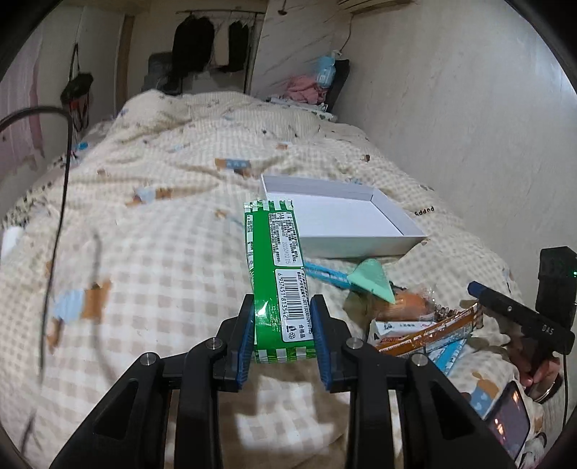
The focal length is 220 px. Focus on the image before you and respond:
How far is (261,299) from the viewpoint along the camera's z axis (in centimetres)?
11.3

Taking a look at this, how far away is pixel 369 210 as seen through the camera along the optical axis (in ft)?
1.45

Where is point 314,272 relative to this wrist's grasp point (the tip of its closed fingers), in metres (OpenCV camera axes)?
(0.035, -0.006, 0.114)

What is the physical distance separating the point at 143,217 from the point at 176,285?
0.10 m

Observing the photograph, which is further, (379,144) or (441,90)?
(379,144)

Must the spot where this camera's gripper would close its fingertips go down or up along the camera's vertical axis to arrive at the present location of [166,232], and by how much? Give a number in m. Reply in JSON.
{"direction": "up", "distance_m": 0.045}

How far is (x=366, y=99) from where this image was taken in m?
1.12

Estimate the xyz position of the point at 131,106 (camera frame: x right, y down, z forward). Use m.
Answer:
(-0.614, -0.566, 0.604)

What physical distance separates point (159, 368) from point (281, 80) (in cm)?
231.1

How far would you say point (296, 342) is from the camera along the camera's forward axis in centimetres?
10.2

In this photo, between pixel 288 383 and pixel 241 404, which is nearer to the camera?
pixel 241 404

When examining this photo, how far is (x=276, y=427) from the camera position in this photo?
0.09m

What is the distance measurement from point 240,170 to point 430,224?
1.251ft

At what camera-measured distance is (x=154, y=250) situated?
0.455 ft

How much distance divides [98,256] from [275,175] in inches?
13.45

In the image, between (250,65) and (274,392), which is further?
(250,65)

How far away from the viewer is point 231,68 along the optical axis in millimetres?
1619

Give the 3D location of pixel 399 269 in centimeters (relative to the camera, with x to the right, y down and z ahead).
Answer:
(17.8, 3.6, 30.3)

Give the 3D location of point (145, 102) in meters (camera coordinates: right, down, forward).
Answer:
(-0.556, -0.579, 0.626)

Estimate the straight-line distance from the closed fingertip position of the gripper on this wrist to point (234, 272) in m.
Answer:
0.05

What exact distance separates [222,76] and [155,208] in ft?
8.58

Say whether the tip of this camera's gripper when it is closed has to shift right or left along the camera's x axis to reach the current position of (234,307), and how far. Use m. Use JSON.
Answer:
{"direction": "left", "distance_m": 0.030}

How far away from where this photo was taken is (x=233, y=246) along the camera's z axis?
185 mm

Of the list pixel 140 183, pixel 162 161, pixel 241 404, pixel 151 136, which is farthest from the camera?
pixel 151 136

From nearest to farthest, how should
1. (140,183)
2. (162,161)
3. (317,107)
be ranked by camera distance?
(140,183) → (162,161) → (317,107)

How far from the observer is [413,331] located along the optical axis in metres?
0.18

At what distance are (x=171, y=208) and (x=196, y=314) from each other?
13.8cm
